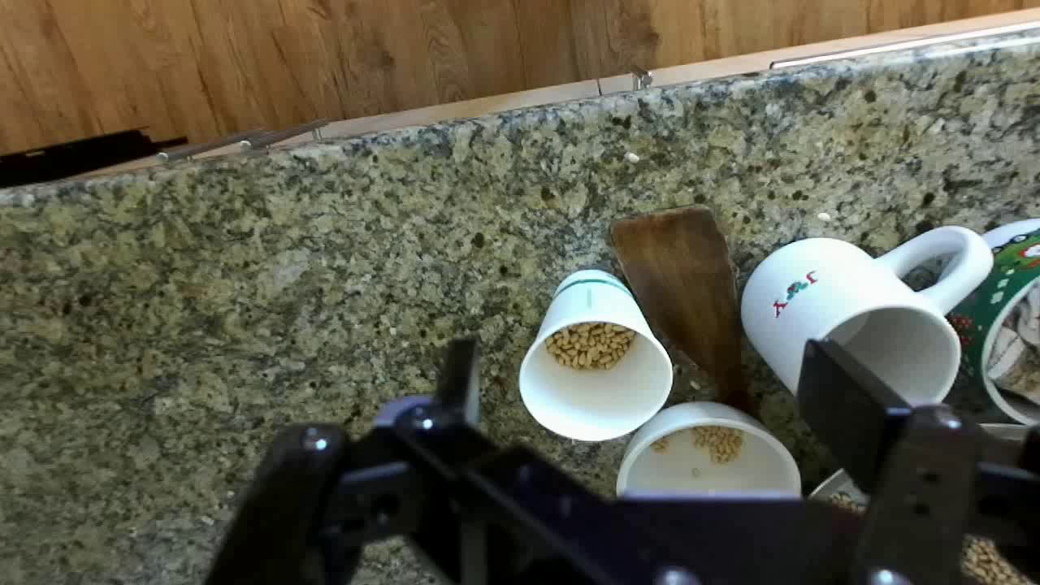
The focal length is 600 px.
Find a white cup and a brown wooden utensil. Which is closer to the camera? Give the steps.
White cup: at (673, 468), depth: about 49.7 cm
Brown wooden utensil: at (669, 242), depth: about 42.3 cm
Comparison: 42.3 < 49.7
Answer: brown wooden utensil
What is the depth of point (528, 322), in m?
0.468
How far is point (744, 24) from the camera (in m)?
1.147
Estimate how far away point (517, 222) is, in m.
0.436
